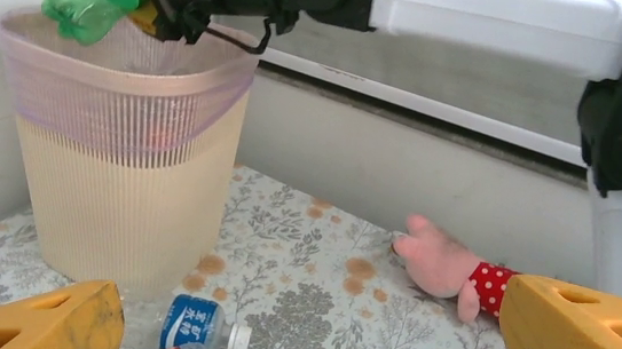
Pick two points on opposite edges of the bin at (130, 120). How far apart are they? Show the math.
Physical size ~ 24.3 cm
Edges: (19, 136), (229, 176)
Apparent size = sqrt((229 - 19)**2 + (176 - 136)**2) = 214 px
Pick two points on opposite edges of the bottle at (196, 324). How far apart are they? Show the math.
Physical size ~ 9.0 cm
Edges: (164, 321), (250, 331)
Apparent size = sqrt((250 - 164)**2 + (331 - 321)**2) = 87 px
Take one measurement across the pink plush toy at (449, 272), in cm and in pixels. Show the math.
Physical size ~ 7.9 cm
Edges: (435, 296), (464, 247)
Apparent size = sqrt((464 - 435)**2 + (296 - 247)**2) = 57 px
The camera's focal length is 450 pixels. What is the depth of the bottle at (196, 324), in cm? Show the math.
Depth = focal length * physical size / apparent size = 450 * 9.0 / 87 = 46.6 cm
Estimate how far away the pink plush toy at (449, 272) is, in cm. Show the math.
Depth = focal length * physical size / apparent size = 450 * 7.9 / 57 = 62.4 cm
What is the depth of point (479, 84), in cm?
73.8
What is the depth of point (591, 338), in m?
0.065
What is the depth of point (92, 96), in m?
0.410
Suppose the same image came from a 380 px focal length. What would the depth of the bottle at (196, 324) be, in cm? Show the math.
Depth = focal length * physical size / apparent size = 380 * 9.0 / 87 = 39.3 cm
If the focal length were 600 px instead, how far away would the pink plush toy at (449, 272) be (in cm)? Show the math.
Depth = focal length * physical size / apparent size = 600 * 7.9 / 57 = 83.2 cm
